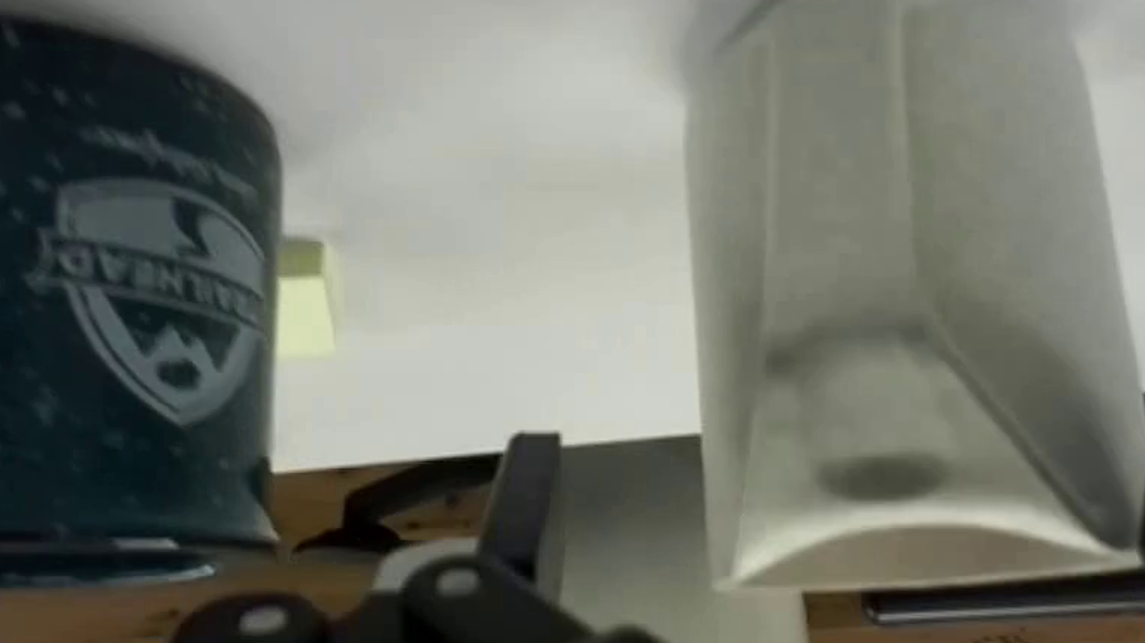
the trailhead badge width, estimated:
45 mm.
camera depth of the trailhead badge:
190 mm.
